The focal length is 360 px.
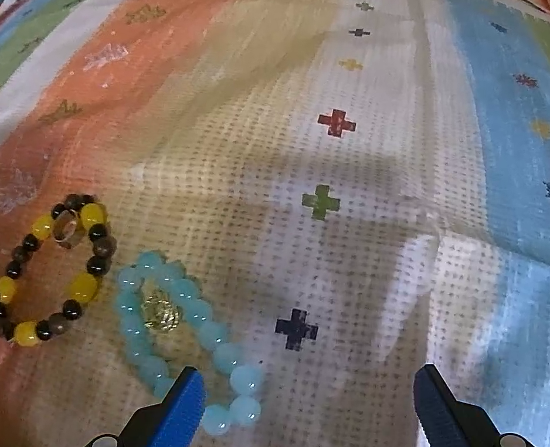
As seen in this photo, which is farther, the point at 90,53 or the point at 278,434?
the point at 90,53

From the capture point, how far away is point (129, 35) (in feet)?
0.856

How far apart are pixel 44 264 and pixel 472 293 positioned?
20.6 cm

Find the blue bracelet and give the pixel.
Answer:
(222, 346)

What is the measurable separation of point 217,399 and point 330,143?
0.131 metres

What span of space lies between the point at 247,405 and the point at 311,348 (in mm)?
33

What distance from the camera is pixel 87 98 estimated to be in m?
0.221

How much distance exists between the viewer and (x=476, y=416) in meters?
0.069

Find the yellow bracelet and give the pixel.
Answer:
(81, 285)

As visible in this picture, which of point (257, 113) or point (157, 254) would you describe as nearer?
point (157, 254)

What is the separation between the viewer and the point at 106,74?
23.4 cm

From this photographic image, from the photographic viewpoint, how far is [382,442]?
109mm

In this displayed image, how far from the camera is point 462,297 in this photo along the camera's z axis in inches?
5.29

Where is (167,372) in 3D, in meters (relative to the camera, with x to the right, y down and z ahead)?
(-0.043, 0.056, 0.129)

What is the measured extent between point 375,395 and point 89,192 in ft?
0.561

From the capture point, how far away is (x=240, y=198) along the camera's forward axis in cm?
16.5

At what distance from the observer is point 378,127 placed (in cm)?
18.7

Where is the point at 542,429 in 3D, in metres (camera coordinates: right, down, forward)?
(0.115, 0.084, 0.104)

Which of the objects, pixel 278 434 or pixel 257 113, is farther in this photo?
pixel 257 113
